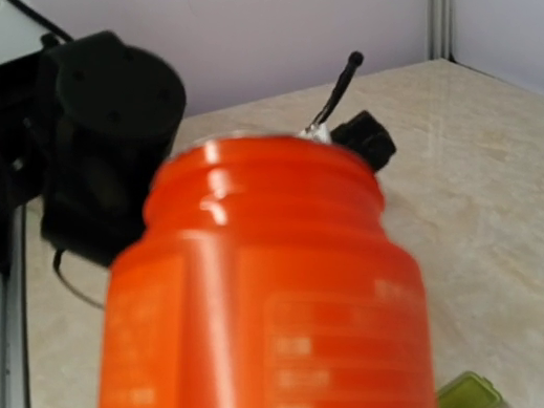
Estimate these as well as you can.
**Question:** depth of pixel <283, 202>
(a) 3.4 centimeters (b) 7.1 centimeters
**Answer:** b

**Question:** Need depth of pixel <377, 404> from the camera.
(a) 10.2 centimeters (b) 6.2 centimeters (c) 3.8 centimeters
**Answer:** b

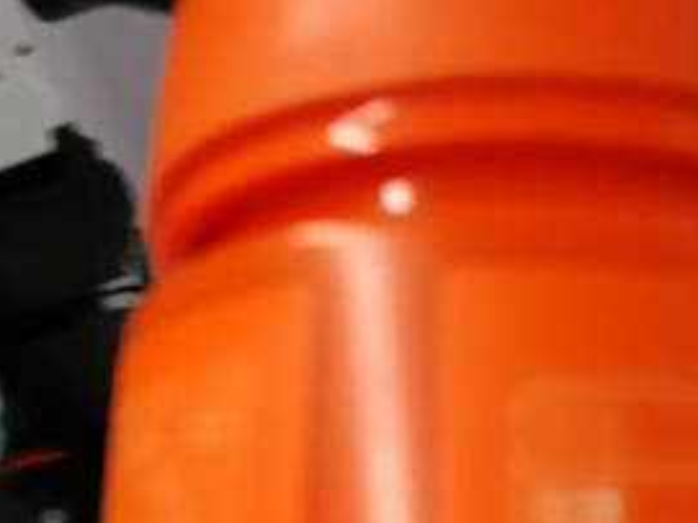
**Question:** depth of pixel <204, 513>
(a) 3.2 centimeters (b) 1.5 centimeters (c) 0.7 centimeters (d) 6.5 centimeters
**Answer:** d

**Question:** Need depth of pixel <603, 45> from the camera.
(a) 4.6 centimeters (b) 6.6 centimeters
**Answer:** b

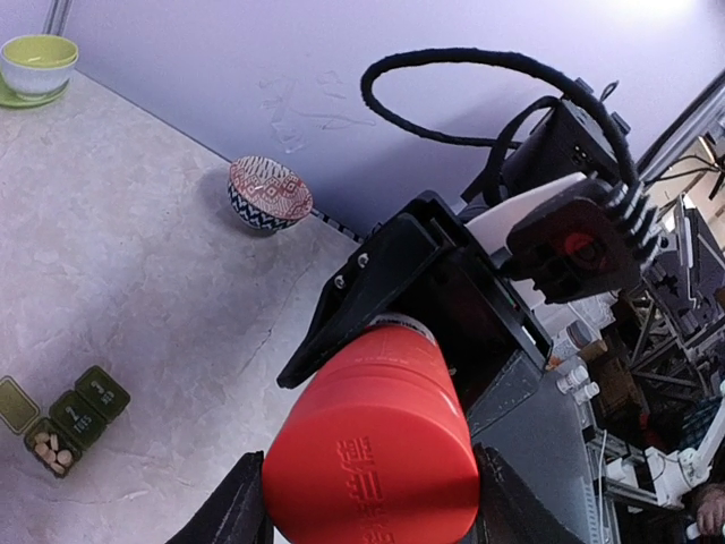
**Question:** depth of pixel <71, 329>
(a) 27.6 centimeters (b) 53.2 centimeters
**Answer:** a

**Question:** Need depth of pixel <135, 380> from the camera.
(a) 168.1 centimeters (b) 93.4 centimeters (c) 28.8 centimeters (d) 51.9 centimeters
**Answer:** c

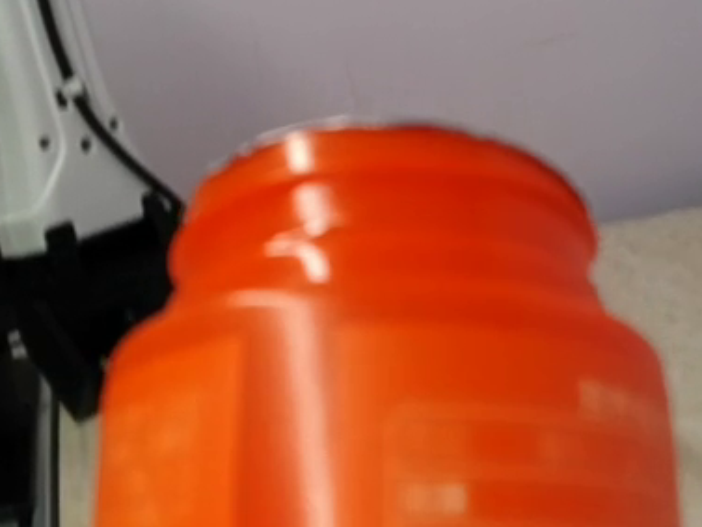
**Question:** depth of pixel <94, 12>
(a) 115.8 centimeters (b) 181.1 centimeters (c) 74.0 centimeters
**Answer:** c

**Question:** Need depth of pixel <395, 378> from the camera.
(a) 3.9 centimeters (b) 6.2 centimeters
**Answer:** b

